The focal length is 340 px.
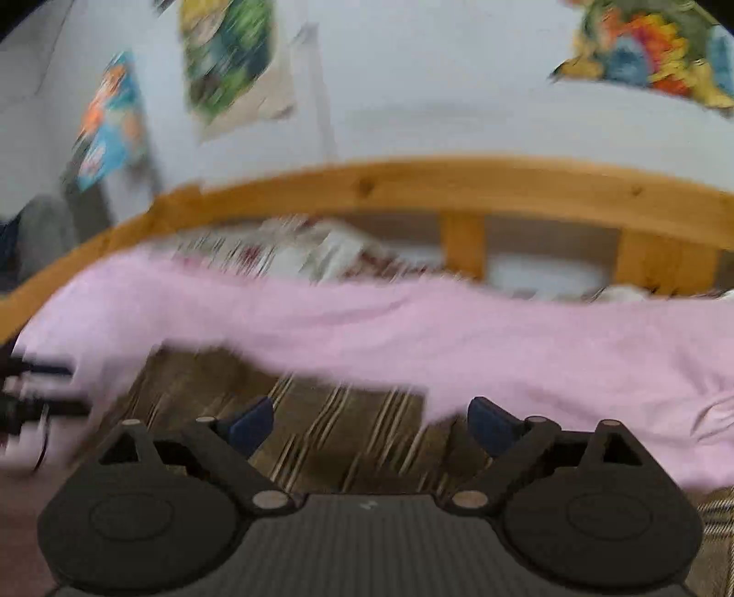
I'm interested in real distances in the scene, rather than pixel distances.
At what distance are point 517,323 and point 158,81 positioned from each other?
82.5 centimetres

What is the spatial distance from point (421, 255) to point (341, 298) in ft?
0.367

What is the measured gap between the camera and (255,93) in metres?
0.427

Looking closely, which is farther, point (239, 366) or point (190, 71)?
point (190, 71)

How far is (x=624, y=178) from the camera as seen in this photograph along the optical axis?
8.62 inches

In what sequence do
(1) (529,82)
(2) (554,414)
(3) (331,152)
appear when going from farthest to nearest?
(3) (331,152) → (1) (529,82) → (2) (554,414)

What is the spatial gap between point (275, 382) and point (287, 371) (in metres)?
0.024

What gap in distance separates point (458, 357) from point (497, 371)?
1.55 inches

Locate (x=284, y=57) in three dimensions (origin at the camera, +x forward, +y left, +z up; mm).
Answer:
(371, 127, 382)

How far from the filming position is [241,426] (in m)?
0.105

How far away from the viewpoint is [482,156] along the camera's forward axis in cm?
28.9

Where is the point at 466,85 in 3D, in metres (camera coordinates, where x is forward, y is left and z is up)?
(0.302, -0.105, 0.262)

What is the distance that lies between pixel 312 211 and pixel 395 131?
0.492 ft

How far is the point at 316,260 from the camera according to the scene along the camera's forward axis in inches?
15.91

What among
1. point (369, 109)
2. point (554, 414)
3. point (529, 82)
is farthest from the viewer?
point (369, 109)

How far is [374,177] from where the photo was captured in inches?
14.03

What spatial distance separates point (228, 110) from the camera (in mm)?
468

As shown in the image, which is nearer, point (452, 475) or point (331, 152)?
point (452, 475)

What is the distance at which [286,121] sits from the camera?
17.22 inches

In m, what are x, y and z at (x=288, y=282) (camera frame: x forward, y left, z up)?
(0.397, 0.099, 0.047)

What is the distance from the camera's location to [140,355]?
325mm

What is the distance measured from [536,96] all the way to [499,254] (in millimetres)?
188

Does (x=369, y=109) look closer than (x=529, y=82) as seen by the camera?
No
